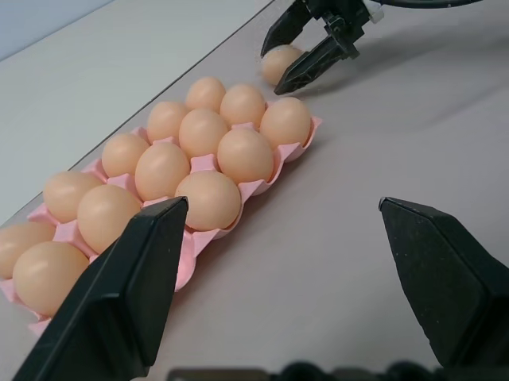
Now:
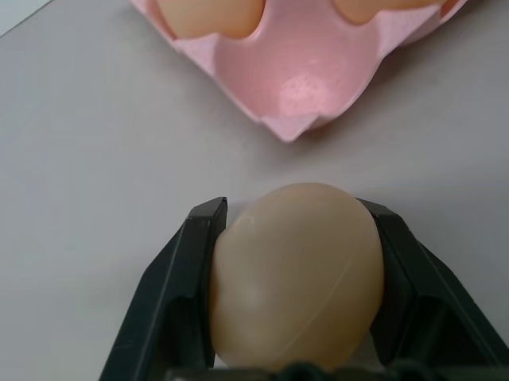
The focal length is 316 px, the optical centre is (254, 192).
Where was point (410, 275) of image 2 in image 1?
on the gripper
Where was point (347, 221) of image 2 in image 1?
out of view
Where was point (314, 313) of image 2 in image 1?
out of view
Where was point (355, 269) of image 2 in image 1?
out of view
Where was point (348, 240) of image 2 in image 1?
out of view
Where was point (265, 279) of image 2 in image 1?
out of view
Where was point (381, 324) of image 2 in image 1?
on the gripper
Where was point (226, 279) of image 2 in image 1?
out of view
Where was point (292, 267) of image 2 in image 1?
out of view
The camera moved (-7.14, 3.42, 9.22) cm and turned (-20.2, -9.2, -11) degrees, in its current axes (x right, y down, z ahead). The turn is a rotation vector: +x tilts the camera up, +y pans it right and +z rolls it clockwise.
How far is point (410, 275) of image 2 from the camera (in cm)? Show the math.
Match in image 1: it moves with the camera, so can't triangulate
Depth ≈ 6.3 cm
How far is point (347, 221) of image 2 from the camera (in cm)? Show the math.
Match in image 1: out of view, so can't triangulate
Depth ≈ 6.9 cm
